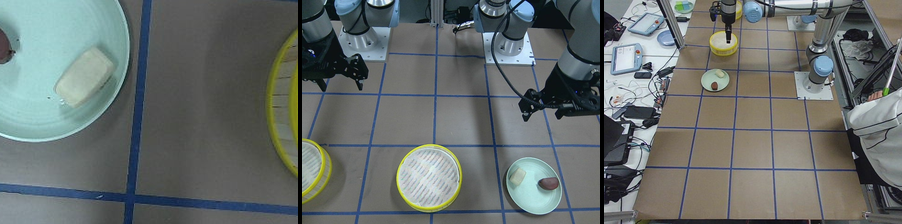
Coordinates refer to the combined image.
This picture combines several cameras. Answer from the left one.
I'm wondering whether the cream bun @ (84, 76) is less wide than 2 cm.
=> no
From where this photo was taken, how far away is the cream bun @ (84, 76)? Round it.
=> Depth: 42 cm.
